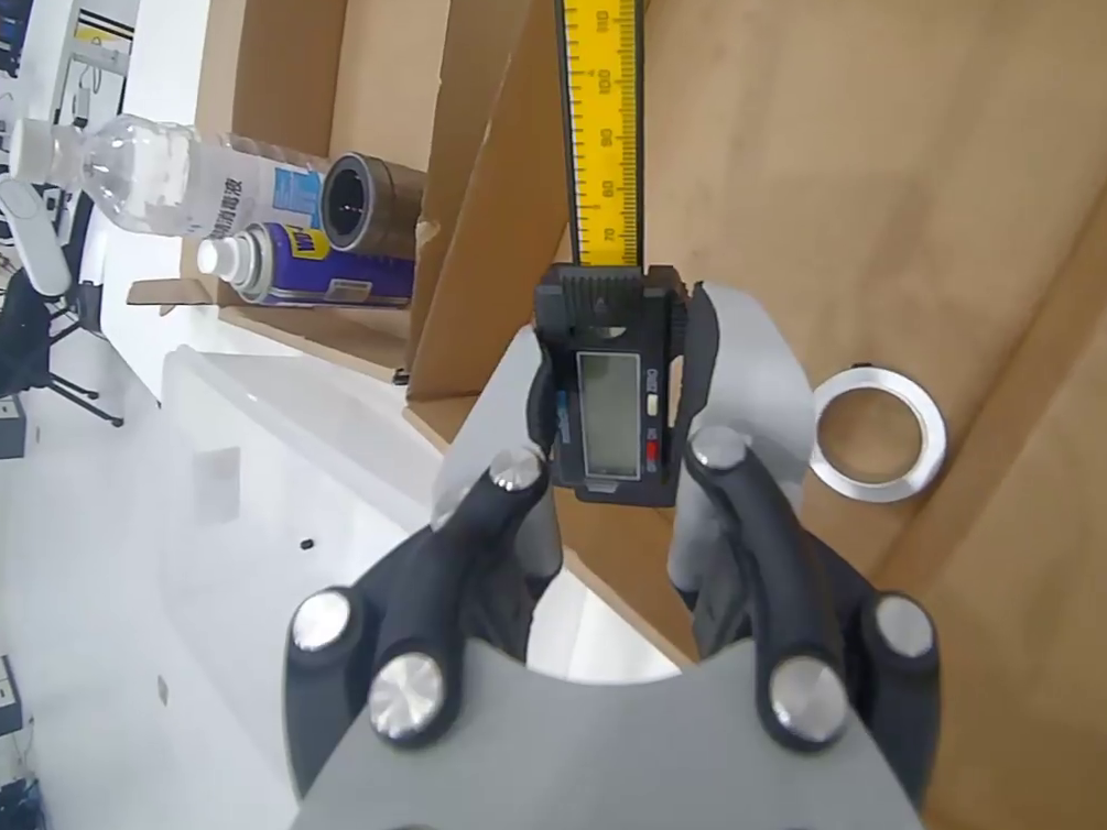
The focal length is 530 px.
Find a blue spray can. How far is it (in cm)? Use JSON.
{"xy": [274, 264], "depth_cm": 26.2}
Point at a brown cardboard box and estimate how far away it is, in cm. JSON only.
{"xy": [989, 98], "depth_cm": 17.8}
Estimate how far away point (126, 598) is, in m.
2.638
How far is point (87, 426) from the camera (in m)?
2.967
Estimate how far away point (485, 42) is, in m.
0.252
